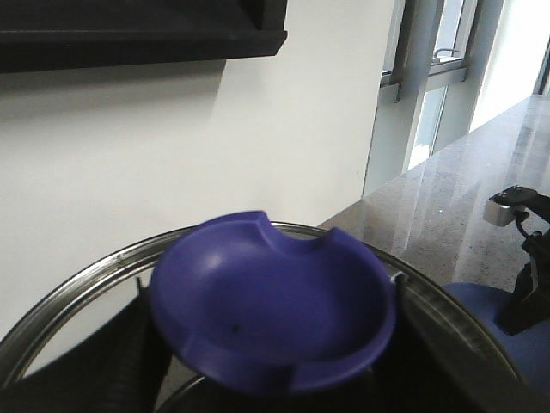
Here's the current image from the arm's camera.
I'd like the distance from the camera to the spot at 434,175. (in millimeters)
951 mm

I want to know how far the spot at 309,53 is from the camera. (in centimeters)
55 cm

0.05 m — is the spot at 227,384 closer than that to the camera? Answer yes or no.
No

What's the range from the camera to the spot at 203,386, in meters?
0.12 m

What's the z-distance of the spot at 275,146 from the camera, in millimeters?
550 mm

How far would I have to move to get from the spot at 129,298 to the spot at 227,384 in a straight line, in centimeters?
3 cm

